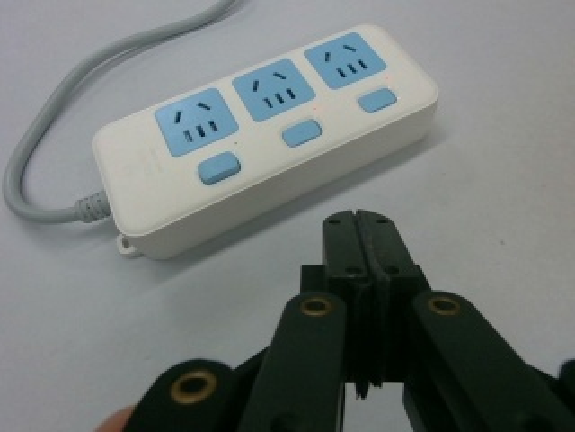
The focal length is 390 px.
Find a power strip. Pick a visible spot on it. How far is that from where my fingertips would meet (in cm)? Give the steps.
Where the fingertips would meet: at (356, 242), depth ≈ 11.4 cm
Power strip: at (205, 159), depth ≈ 18.0 cm
Forward = object depth - fingertip depth = 18.0 - 11.4 = 6.6 cm
Right of the fingertips ≈ -6.4 cm
Down from the fingertips ≈ -3.4 cm
Distance = sqrt(forward^2 + right^2 + down^2) = sqrt(6.6^2 + (-6.4)^2 + (-3.4)^2) = 9.8 cm
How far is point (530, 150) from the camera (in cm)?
21.4
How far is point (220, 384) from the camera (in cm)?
5.8
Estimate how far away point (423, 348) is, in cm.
6.8
